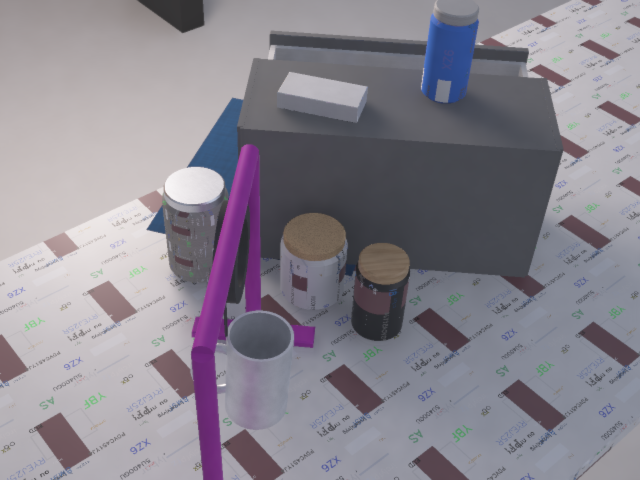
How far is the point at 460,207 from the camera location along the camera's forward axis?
3.797ft

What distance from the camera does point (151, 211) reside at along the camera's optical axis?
1312 millimetres

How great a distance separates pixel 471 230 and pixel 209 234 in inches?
14.07

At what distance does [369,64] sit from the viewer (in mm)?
1306

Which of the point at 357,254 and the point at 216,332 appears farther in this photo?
the point at 357,254

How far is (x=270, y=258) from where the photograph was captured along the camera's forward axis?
124.7cm

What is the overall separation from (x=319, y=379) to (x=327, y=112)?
0.34 m

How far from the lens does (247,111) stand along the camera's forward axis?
3.682 ft

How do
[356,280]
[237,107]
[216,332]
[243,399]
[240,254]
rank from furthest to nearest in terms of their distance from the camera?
[237,107]
[356,280]
[240,254]
[243,399]
[216,332]

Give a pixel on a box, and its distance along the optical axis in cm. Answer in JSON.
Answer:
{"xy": [322, 97], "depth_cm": 111.0}

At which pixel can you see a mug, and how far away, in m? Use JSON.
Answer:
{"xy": [257, 378], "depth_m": 0.864}

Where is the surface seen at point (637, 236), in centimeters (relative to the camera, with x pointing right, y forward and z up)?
(48.4, 131.2, 0.5)

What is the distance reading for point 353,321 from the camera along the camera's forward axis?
113.9 cm

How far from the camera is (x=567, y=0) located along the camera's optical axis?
3677 millimetres

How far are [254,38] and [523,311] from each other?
238.9 cm

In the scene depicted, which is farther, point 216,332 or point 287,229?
point 287,229

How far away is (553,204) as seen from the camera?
4.465ft

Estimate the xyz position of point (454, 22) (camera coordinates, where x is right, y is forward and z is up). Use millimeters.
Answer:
(167, 1068, 270)

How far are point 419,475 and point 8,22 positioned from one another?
2939 millimetres
